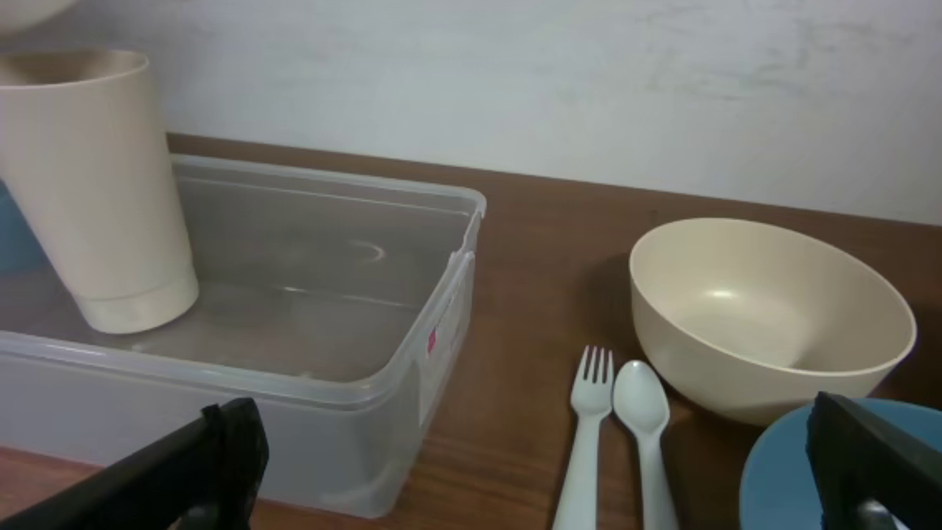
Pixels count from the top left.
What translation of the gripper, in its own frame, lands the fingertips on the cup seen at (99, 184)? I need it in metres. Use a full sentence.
Using the gripper's own axes, the move from the fingertips to the cup seen at (99, 184) is 0.248m left, 0.032m down and 0.219m forward.

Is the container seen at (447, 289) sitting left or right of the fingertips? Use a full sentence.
The side of the gripper that the container seen at (447, 289) is on is the left.

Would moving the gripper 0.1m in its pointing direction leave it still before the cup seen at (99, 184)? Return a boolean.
true

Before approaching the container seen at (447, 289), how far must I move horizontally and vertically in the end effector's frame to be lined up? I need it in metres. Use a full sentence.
In gripper coordinates, pointing the fingers straight at the container seen at (447, 289) calls for a shift of 0.039m left and 0.068m down.

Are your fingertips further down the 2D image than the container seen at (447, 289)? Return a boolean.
True.

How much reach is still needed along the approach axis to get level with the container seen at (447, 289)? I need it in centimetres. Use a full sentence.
The fingertips would come level with the container seen at (447, 289) after a forward move of 16.2cm.

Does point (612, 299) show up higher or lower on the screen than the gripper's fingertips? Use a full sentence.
In the photo, point (612, 299) appears higher than the gripper's fingertips.

